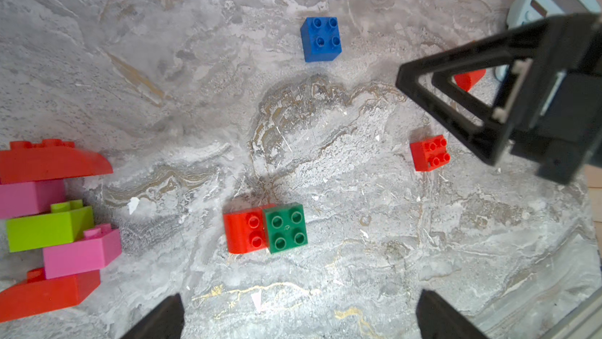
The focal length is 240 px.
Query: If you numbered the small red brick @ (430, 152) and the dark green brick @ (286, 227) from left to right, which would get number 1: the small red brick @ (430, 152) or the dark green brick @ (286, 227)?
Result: the dark green brick
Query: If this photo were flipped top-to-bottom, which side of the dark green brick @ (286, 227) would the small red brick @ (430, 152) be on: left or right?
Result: right
